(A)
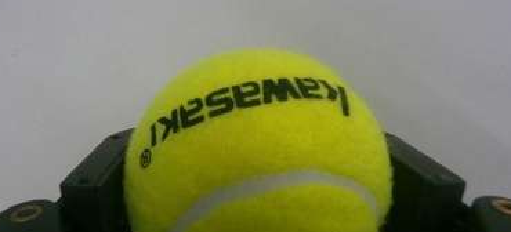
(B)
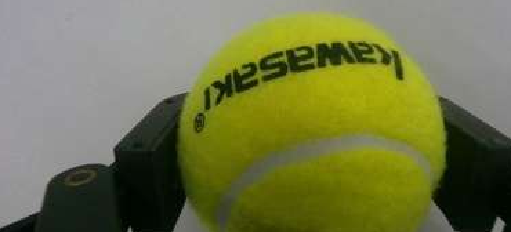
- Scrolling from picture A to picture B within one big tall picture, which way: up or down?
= down
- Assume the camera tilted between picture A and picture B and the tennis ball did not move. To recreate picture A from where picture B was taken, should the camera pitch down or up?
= up
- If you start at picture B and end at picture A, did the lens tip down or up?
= up
